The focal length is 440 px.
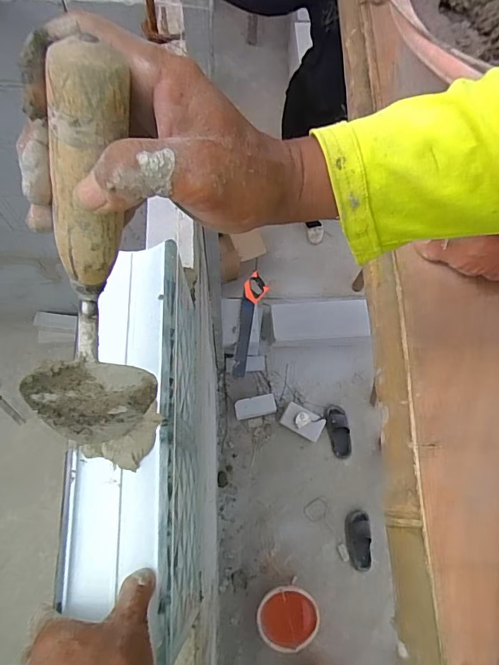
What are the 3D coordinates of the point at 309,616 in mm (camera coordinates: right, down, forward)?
(245, 1170, 1817)

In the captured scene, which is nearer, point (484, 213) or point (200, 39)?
point (484, 213)

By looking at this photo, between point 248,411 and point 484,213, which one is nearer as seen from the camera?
point 484,213

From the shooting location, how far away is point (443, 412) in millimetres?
424

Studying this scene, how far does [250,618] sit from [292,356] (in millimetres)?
1254

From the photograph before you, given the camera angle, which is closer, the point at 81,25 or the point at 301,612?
the point at 81,25

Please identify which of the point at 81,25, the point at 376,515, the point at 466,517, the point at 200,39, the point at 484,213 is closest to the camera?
the point at 81,25

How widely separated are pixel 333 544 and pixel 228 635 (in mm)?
620

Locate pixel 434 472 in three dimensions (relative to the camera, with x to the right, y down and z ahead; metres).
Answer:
(0.170, 0.128, 0.406)

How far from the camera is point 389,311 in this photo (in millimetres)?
492

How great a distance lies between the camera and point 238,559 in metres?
2.097

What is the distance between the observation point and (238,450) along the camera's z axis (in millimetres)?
2256

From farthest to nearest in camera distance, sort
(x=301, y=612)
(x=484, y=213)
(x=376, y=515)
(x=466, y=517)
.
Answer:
(x=376, y=515)
(x=301, y=612)
(x=466, y=517)
(x=484, y=213)

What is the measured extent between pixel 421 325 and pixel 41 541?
7.501 feet

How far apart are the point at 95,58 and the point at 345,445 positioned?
2.298 metres

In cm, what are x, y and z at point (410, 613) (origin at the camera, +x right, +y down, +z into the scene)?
(14.3, 25.1, 39.4)

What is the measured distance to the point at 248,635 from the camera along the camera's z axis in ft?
6.513

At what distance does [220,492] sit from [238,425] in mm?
336

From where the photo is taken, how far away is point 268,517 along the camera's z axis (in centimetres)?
217.4

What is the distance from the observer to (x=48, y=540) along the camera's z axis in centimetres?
214.0

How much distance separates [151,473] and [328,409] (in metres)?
1.997

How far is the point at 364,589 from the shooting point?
81.34 inches

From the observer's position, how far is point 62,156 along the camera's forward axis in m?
0.186
